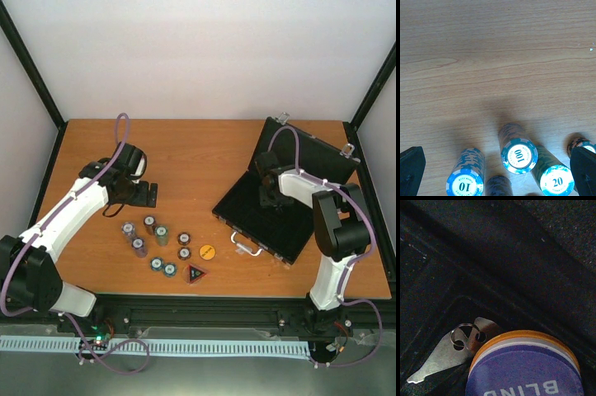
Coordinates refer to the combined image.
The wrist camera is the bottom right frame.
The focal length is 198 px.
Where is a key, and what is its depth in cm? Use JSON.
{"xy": [446, 356], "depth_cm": 9.6}
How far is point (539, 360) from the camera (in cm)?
8.0
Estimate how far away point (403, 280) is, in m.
0.09
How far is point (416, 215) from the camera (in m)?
0.08
